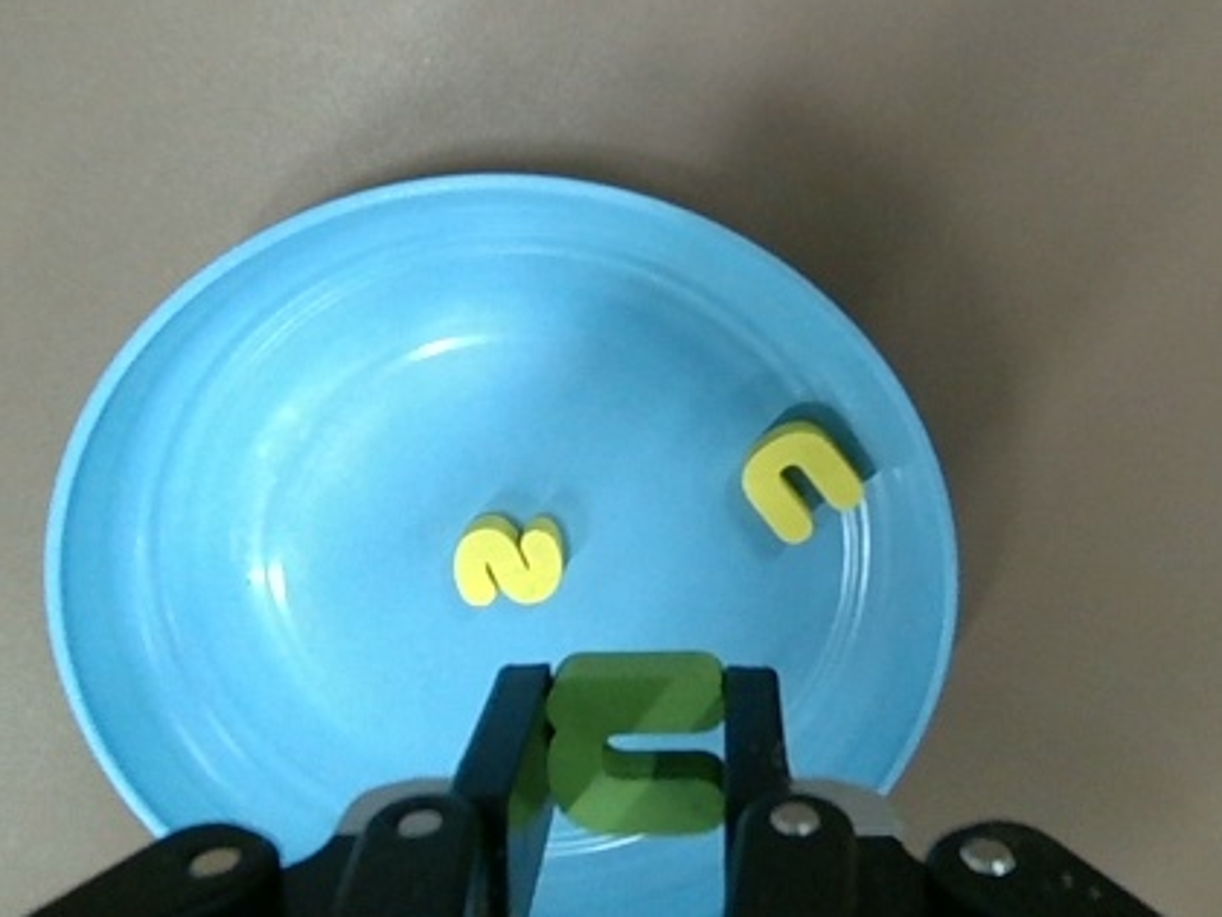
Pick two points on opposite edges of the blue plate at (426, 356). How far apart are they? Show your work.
Actual span ≈ 18.5 cm
Edge pixels: (47, 556), (928, 451)
Span in pixels = √((928 − 47)² + (556 − 451)²) = 887 px
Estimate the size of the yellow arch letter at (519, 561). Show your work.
Actual span ≈ 2.4 cm
Edge pixels: (455, 561), (562, 561)
Span in pixels = 562 − 455 = 107 px
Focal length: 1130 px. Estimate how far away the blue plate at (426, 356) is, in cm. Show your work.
Distance from the camera = focal length × actual span ÷ span in pixels = 1130 × 18.5 ÷ 887 = 23.6 cm
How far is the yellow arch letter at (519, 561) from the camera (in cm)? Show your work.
Distance from the camera = focal length × actual span ÷ span in pixels = 1130 × 2.4 ÷ 107 = 25.3 cm
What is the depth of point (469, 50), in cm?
23.5
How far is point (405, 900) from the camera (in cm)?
10.1
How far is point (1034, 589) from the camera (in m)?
0.278
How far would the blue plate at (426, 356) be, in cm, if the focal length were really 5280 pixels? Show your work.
Distance from the camera = focal length × actual span ÷ span in pixels = 5280 × 18.5 ÷ 887 = 110.1 cm
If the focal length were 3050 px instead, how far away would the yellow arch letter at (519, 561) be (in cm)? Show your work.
Distance from the camera = focal length × actual span ÷ span in pixels = 3050 × 2.4 ÷ 107 = 68.4 cm
